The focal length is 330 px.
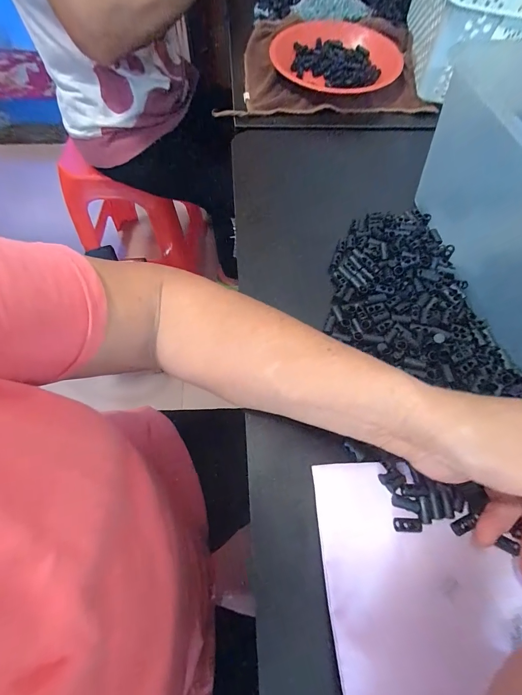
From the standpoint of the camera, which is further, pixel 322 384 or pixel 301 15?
pixel 301 15

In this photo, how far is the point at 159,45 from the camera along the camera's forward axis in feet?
2.227

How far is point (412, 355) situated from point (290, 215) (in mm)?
376

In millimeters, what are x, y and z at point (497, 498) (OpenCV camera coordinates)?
(160, 102, 226)

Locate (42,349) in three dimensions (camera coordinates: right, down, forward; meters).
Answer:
(-0.130, 0.001, 0.199)

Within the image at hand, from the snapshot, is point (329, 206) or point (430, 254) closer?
point (430, 254)

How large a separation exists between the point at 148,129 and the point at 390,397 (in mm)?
824

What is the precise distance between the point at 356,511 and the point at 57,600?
0.194m

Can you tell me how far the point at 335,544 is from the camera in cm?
23.9

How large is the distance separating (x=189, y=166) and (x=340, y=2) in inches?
16.19

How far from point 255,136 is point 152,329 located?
368 mm

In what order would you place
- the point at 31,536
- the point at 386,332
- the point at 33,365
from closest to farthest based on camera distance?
the point at 31,536 < the point at 33,365 < the point at 386,332

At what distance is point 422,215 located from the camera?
38.0cm

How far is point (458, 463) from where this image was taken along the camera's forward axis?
0.192m

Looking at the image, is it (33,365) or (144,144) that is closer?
(33,365)

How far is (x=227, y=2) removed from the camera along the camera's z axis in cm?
71.5

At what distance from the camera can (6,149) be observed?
1617 millimetres

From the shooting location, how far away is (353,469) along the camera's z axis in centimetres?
26.3

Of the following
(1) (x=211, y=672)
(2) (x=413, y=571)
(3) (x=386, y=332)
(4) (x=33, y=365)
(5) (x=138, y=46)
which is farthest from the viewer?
(5) (x=138, y=46)

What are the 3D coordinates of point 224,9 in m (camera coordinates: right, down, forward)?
(-0.080, -0.736, 0.727)

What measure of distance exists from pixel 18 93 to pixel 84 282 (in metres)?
2.395

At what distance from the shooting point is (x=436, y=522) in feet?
0.820

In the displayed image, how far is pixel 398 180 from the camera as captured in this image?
535 mm
